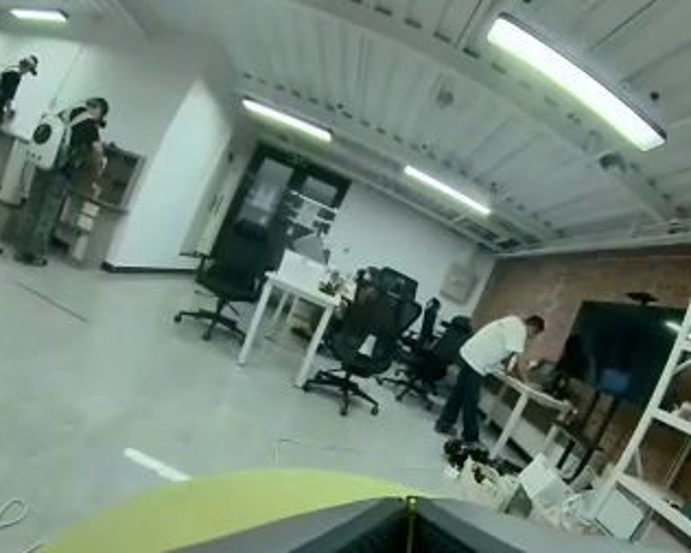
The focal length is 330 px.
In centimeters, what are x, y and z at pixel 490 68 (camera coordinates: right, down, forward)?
(115.3, -182.3, 251.8)

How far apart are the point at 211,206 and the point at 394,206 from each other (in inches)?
125.75

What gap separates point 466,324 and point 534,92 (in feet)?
8.91

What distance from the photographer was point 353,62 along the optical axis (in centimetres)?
349.7

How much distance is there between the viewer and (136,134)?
384.5 cm

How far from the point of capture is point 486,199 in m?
4.84

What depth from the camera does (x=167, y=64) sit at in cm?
385.9

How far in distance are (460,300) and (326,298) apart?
137.80 inches

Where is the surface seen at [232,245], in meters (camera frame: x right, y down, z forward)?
(-1.187, -0.337, 3.554)

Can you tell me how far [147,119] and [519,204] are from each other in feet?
17.16

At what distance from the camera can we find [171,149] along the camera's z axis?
4.20m

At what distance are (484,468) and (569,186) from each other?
11.249ft

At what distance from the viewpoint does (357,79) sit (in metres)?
3.81

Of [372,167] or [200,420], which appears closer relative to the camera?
[200,420]

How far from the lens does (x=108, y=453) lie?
3.898ft

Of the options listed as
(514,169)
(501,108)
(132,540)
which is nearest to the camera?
(132,540)

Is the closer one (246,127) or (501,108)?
(501,108)

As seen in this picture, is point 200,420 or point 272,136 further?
point 272,136

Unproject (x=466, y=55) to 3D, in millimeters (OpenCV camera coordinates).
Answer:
(940, -1909, 2519)

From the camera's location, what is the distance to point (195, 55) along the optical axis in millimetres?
3904

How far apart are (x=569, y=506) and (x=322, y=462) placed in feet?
4.66

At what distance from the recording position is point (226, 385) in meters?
2.30

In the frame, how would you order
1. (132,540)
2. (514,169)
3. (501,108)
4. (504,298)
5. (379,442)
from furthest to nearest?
(504,298) > (514,169) > (501,108) > (379,442) > (132,540)
